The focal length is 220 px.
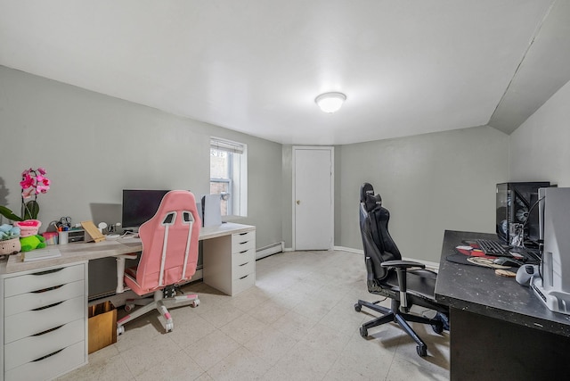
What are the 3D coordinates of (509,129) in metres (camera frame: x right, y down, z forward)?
(2.92, -0.79, 2.80)

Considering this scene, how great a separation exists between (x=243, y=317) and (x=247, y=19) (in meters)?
2.41

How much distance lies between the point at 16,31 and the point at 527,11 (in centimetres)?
295

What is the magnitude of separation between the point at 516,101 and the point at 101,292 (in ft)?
14.7

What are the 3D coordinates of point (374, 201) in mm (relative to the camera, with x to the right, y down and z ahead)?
(809, 97, 1948)

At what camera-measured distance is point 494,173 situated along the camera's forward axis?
3053 mm

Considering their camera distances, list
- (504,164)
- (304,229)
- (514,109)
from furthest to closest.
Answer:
(304,229), (504,164), (514,109)

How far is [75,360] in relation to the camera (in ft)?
4.94

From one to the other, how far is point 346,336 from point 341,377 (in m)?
0.43

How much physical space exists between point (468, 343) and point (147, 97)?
3115mm

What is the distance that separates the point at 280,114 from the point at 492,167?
10.1 feet

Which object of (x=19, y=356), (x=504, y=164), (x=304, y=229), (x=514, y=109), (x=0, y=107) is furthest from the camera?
(x=304, y=229)

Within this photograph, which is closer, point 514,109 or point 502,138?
point 514,109

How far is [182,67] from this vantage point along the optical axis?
1.71m

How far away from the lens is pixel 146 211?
2.30 meters

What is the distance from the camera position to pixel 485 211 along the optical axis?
123 inches

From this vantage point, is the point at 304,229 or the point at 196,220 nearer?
the point at 196,220

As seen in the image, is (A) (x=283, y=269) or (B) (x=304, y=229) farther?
(B) (x=304, y=229)

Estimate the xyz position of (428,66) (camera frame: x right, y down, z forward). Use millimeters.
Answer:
(1108, -954, 1660)

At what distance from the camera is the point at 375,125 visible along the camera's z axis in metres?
3.18

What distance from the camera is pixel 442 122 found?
3.01 metres

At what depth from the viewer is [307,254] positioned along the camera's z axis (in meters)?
4.21

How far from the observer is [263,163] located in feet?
13.2
